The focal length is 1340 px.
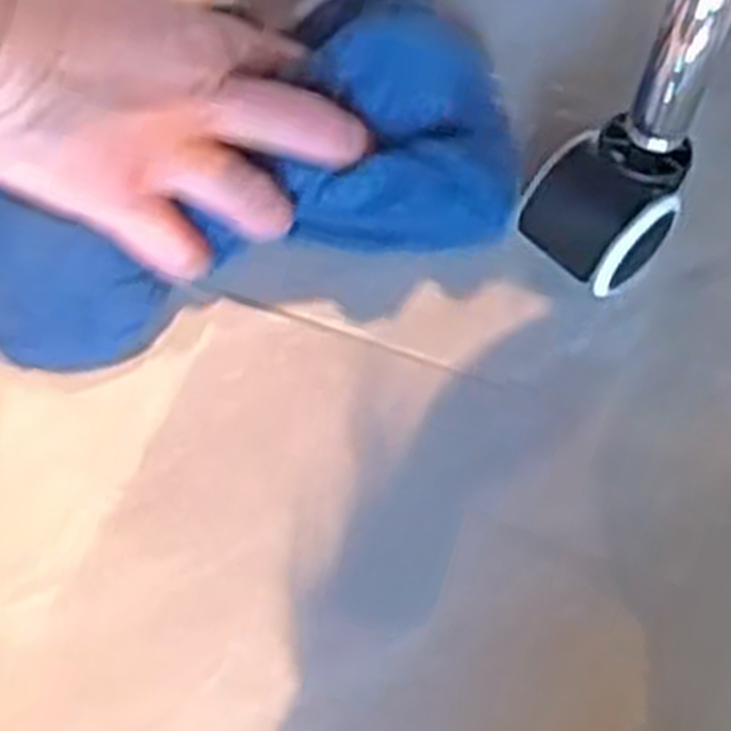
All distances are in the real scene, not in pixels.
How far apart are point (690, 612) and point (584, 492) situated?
0.054 metres

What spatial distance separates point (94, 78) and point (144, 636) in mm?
182

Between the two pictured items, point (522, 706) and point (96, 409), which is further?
point (96, 409)

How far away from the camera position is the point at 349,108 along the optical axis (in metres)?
0.499

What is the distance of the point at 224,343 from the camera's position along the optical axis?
0.487 meters

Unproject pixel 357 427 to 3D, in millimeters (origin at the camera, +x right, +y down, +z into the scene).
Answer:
(-3, 22, 475)

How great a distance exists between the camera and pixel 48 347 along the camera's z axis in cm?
47.2

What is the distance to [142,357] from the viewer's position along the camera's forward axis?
482 mm

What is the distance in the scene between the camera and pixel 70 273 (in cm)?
45.4

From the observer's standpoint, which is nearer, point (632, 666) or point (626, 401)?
point (632, 666)

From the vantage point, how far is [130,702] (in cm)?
42.7

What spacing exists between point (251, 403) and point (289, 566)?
0.063 meters

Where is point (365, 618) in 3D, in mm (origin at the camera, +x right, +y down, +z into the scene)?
(0, 83, 442)

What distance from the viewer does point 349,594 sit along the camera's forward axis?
0.446 m

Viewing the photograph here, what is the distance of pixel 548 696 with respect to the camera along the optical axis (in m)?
0.431

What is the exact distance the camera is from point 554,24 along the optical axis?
1.796 feet

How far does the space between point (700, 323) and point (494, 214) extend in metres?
0.089

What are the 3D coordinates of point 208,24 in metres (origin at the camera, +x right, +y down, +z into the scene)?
(-0.054, -0.116, 0.455)

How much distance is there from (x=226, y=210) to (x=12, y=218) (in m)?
0.071

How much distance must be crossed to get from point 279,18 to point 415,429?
0.180m

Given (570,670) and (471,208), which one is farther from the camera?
(471,208)
